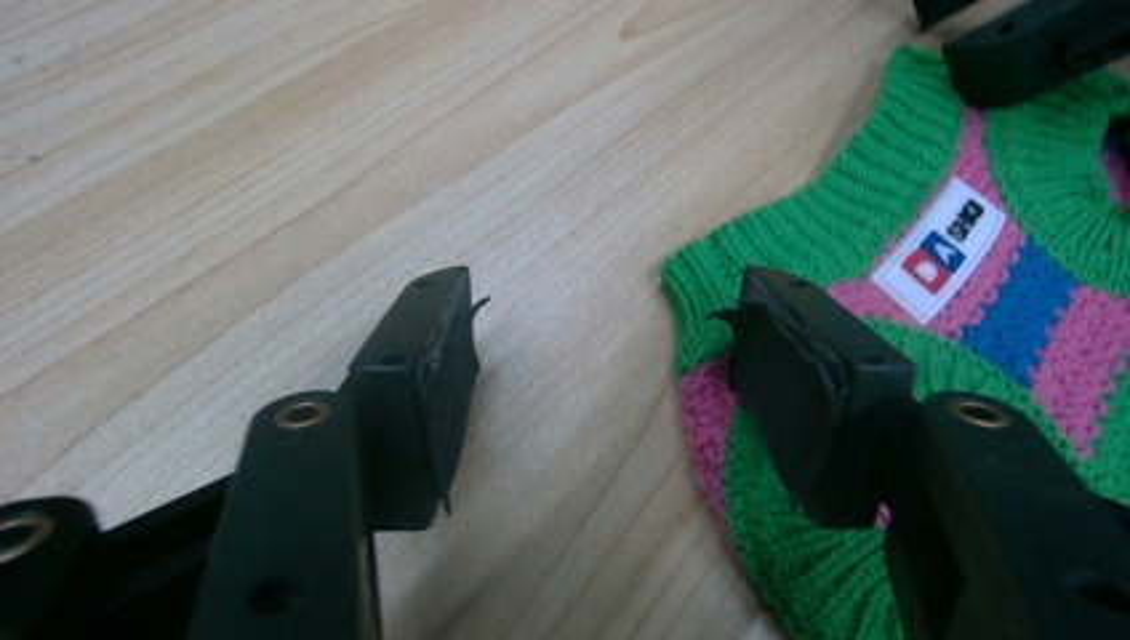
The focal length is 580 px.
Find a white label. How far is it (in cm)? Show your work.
Pixel: (928, 268)
Endpoints: (912, 226), (969, 274)
Size in the image = sqrt((969 - 912)^2 + (274 - 226)^2) = 75 px
Actual size: about 1.5 cm
Distance from the camera = focal length * actual size / size in the image = 580 * 1.5 / 75 = 11.6 cm
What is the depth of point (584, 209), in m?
0.13
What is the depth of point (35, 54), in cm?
13.3
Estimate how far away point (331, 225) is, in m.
0.12
